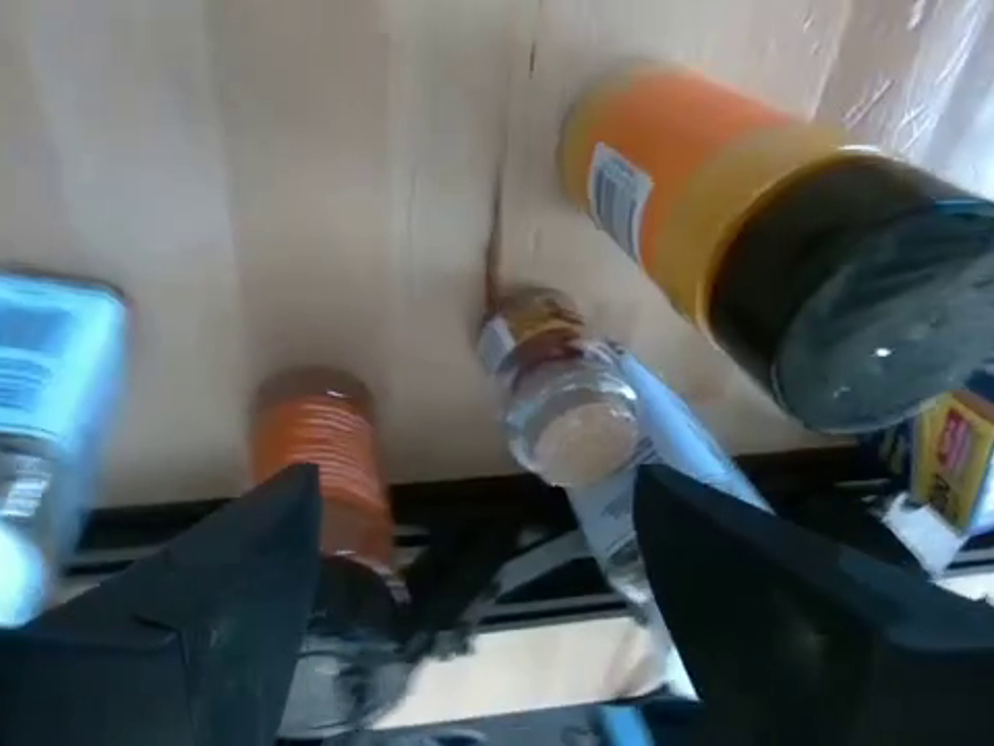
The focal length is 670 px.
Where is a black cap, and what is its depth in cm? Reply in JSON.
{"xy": [876, 278], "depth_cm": 10.9}
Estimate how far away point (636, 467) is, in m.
0.206
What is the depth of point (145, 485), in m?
0.247
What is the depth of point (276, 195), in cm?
19.4
